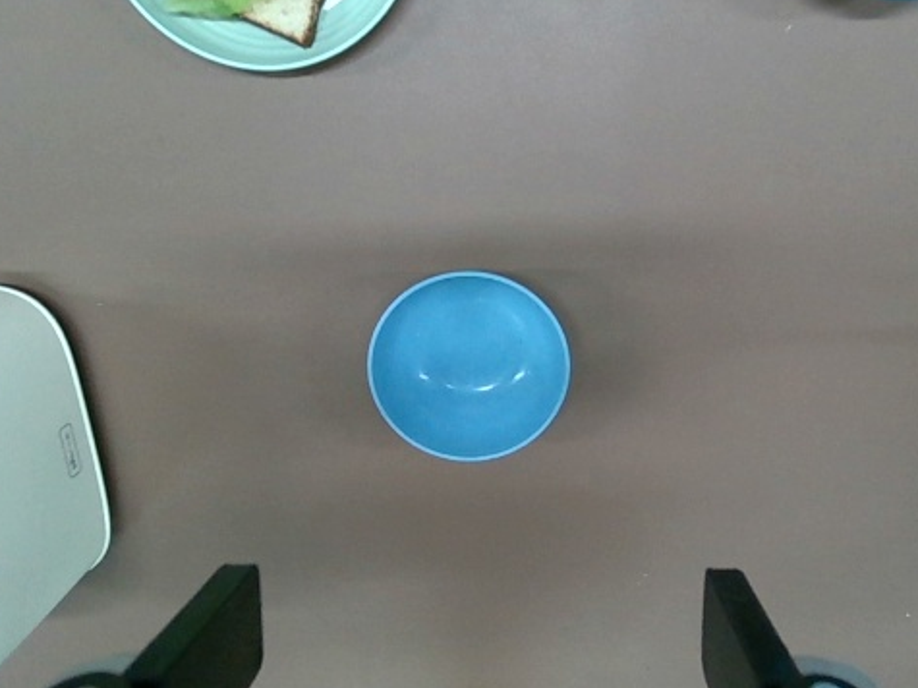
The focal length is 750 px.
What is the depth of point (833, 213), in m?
0.533
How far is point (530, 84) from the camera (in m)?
0.502
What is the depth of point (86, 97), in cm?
49.2
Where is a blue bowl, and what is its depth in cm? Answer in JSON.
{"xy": [470, 354], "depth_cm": 54.2}
